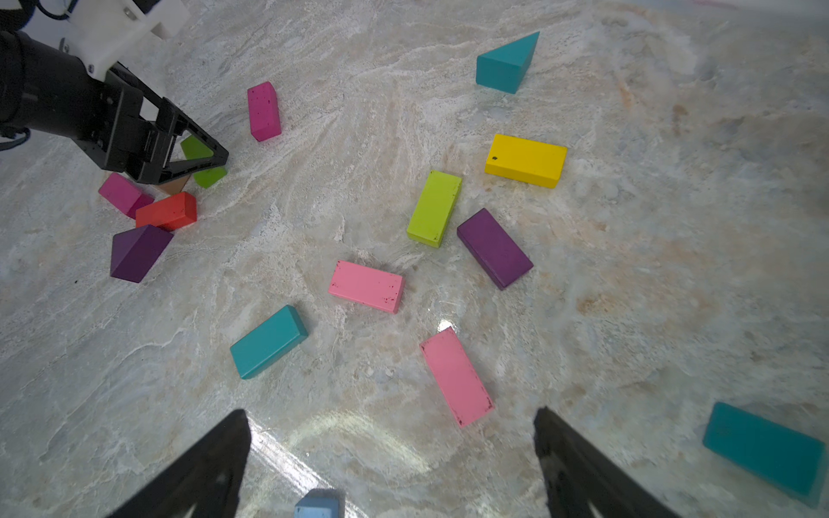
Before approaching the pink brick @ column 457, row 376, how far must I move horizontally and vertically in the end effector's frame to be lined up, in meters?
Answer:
right 0.043, then down 0.078
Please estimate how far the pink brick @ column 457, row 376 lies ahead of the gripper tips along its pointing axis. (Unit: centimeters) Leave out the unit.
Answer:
9.2
